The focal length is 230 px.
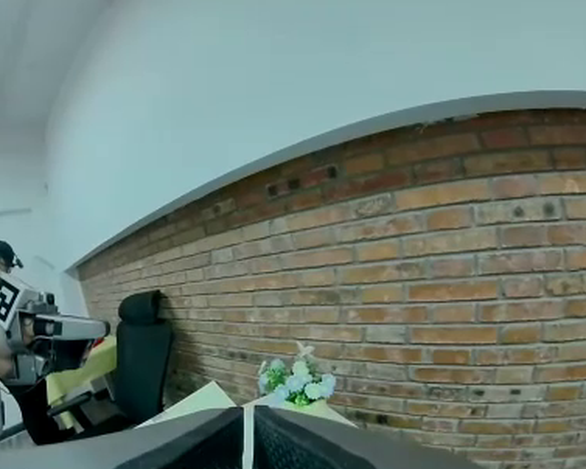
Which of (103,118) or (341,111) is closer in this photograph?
(341,111)

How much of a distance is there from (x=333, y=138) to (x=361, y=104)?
0.111 m

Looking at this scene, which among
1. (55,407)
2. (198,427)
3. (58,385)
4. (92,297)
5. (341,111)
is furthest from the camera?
(92,297)

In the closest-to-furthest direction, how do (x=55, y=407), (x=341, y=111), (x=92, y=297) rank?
(x=341, y=111)
(x=55, y=407)
(x=92, y=297)

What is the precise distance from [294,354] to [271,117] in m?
0.732

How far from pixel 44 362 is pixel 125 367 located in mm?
1053

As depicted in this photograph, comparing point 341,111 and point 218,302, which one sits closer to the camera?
point 341,111

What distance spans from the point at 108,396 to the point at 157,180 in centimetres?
235.0

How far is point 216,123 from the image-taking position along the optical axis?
2.247ft

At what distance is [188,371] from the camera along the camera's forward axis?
3.336 ft

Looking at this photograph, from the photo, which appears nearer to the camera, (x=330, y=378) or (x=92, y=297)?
(x=330, y=378)

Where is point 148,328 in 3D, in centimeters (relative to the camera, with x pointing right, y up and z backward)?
(-70.7, -44.0, -94.8)

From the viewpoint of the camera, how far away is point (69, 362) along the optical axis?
0.223 m

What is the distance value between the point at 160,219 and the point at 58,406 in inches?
44.47

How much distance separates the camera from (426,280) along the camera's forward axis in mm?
580

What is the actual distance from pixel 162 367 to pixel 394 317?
95.2 cm

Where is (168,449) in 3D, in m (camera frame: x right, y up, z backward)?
(-0.036, -0.064, -0.045)

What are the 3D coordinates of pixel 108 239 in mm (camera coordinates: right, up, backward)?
(-1007, 18, -1070)

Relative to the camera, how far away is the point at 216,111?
684 millimetres

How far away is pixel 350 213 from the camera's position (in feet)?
2.195

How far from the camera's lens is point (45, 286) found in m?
1.524

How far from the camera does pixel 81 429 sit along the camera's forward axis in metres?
0.723

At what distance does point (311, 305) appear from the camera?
71.8 centimetres
